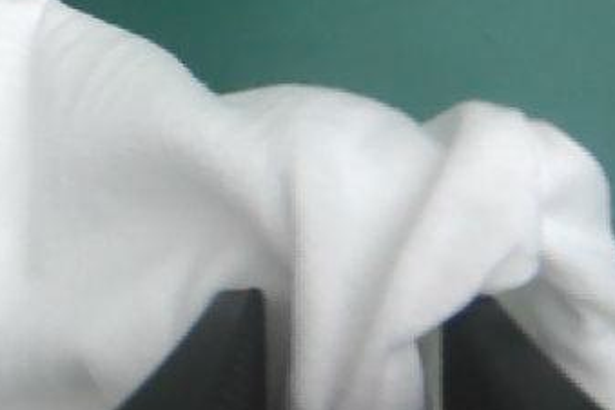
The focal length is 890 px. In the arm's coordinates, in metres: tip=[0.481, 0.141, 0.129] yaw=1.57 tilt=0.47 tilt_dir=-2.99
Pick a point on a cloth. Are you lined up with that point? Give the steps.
Cloth: at (6, 196)
Going straight down, the gripper lands at: (344, 353)
Gap right in the image ≈ -0.059 m
Gap up in the image ≈ 0.020 m
Image right, in the arm's axes = (cos(yaw), sin(yaw)) = (cos(1.57), sin(1.57)) = (0.001, 1.000)
Image up, in the arm's axes = (-sin(yaw), cos(yaw)) = (-1.000, 0.001)
Move = gap right × image right + gap up × image up = -0.059 × (0.001, 1.000) + 0.020 × (-1.000, 0.001) = (-0.020, -0.059) m
New position = tip + move = (0.481, 0.141) + (-0.020, -0.059) = (0.461, 0.082) m
Distance to move = √((-0.020)² + (-0.059)²) = 0.062 m
Lined up (within 0.02 m)? 0.062 ≥ 0.02, so no
